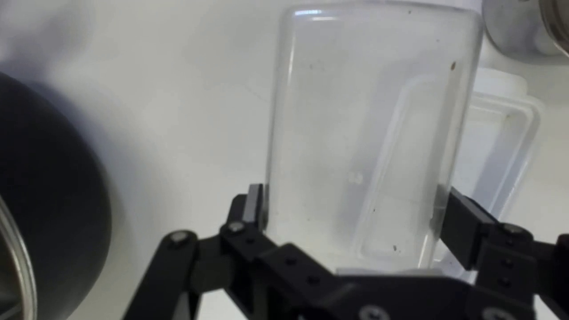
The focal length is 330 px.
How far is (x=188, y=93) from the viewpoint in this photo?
0.846 ft

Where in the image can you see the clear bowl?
[368,133]

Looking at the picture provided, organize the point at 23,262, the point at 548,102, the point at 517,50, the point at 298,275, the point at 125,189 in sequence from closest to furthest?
the point at 298,275, the point at 23,262, the point at 517,50, the point at 548,102, the point at 125,189

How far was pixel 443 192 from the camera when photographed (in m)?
0.151

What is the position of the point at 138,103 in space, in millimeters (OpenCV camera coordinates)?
(-119, -47, 264)

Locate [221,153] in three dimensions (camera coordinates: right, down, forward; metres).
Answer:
(-0.053, -0.007, 0.269)

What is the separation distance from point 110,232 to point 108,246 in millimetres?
12

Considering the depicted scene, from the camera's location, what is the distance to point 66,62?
0.852 feet

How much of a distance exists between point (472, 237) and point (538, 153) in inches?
6.73

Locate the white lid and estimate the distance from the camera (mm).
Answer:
(494, 155), 252 mm

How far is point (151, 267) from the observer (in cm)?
9.6

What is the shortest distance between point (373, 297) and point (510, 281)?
39mm

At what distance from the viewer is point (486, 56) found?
0.762ft

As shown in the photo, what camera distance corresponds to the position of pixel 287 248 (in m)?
0.099

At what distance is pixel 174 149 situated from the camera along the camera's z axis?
10.70 inches

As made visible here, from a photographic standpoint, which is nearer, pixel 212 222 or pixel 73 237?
pixel 73 237

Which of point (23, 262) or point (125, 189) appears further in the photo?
point (125, 189)

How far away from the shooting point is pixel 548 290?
4.52 inches
